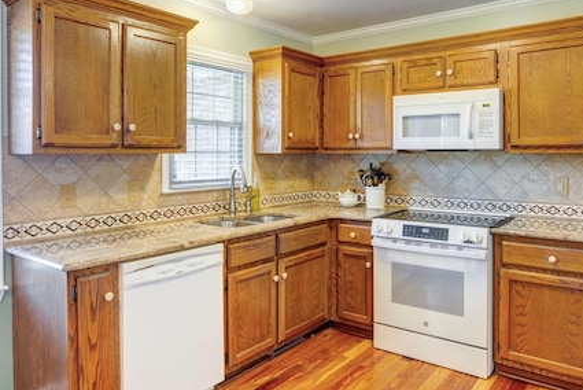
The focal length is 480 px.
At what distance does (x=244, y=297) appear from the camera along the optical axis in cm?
291

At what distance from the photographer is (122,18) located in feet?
8.31

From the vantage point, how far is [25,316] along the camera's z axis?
237 cm

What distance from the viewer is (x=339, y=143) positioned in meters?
3.85

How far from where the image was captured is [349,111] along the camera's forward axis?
12.4 feet

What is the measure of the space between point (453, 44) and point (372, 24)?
0.89m

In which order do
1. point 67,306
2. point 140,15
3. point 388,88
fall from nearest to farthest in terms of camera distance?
point 67,306, point 140,15, point 388,88

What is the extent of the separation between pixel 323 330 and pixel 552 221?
179 centimetres

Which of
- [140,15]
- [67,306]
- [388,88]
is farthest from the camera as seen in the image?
[388,88]

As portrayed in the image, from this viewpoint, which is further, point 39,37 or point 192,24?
point 192,24

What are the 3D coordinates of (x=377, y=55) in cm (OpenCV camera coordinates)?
(65, -104, 358)

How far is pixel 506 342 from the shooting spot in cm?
280

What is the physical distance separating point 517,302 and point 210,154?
2278 mm

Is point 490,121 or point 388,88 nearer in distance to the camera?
point 490,121

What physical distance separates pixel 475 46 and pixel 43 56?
252 cm

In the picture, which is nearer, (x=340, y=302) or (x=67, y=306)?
(x=67, y=306)

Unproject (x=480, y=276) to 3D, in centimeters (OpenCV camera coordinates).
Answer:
(113, 49, 280)

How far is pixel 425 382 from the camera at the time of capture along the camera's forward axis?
9.17 ft

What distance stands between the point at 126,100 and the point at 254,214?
137 cm

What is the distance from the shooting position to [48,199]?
8.54 ft

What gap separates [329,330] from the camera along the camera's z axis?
365 cm

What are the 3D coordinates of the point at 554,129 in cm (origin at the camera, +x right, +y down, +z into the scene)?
(160, -39, 283)

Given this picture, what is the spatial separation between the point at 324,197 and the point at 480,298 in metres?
1.86
